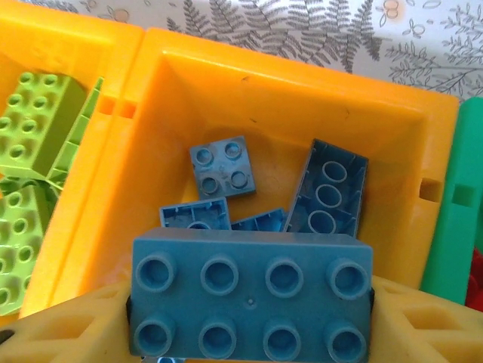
What horizontal-and-vertical displacement aligns the gripper with the blue eight-stud lego at (250, 290)?
Answer: right by 0.1 centimeters / up by 1.5 centimeters
For this image, determine the depth of the blue eight-stud lego at (250, 290).
A: 7.5 centimeters B: 11.5 centimeters
Answer: A
